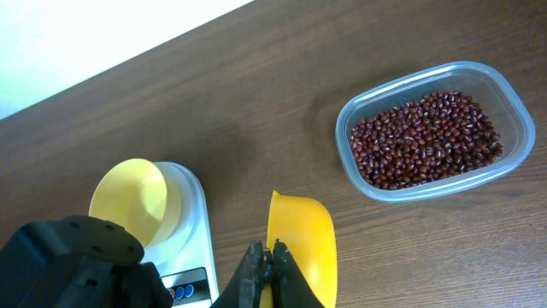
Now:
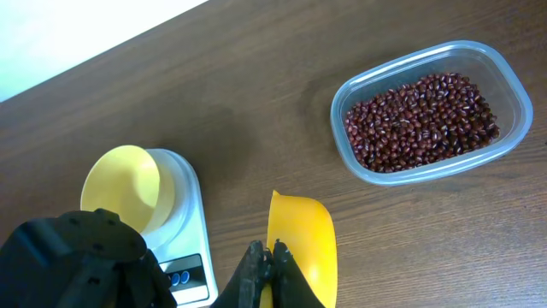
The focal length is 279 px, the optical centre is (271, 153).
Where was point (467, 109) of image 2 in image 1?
[470, 127]
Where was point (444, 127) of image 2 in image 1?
[447, 145]
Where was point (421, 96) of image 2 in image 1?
[425, 114]
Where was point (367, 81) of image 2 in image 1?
[372, 99]
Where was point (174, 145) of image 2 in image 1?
[181, 158]
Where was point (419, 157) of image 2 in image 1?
[423, 174]
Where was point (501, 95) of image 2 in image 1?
[503, 114]
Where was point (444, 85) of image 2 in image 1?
[447, 103]
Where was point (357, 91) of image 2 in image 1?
[362, 108]
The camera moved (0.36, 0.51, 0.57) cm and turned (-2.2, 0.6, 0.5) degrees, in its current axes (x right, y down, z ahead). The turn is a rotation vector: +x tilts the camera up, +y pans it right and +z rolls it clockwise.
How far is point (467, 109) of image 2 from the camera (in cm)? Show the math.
Same point in image 1: (470, 127)
Lens distortion: small
Corrected for the turn = (470, 127) rotated by (2.2, -0.6, -0.5) degrees = (466, 115)
Disparity in y = 115 - 109 = 6 px, too small to triangulate
Depth by eye ≈ 27.5 cm
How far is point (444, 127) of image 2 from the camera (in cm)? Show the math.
Same point in image 1: (447, 145)
Lens distortion: small
Corrected for the turn = (447, 145) rotated by (2.2, -0.6, -0.5) degrees = (443, 133)
Disparity in y = 133 - 127 = 6 px, too small to triangulate
Depth by eye ≈ 27.6 cm
